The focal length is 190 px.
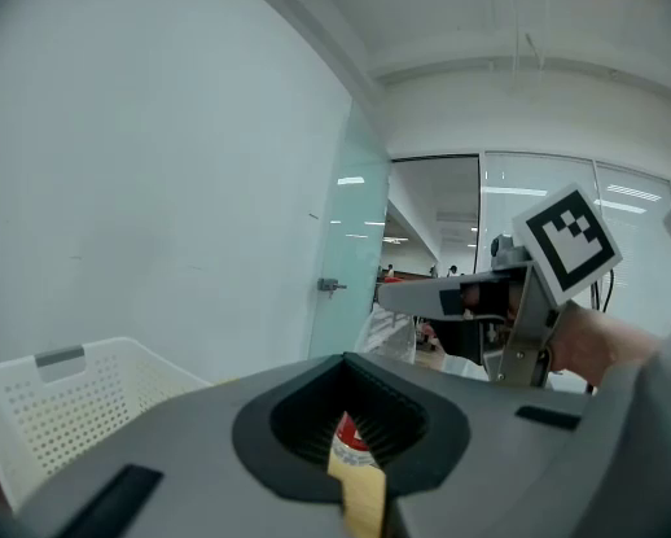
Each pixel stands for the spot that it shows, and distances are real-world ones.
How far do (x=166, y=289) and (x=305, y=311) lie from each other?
32.41 inches

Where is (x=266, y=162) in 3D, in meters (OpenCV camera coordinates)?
(-0.337, -0.508, 0.839)

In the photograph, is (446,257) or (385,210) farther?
(446,257)

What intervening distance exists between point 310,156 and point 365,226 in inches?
29.64

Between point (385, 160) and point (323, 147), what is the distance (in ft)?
2.91

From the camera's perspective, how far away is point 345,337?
160.2cm

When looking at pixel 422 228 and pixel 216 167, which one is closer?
pixel 216 167

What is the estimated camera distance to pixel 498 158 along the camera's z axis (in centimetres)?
131.0

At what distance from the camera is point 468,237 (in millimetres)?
2949

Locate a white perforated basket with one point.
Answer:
(52, 410)

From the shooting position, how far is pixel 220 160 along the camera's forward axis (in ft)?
2.19

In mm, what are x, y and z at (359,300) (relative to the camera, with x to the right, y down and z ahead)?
(210, 276, 1708)

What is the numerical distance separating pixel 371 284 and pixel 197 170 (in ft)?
5.29

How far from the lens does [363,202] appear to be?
1.51 m

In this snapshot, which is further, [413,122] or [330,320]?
[413,122]

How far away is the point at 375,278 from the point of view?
1918mm

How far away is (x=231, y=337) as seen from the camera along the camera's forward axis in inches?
33.62

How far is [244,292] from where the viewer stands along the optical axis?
886mm
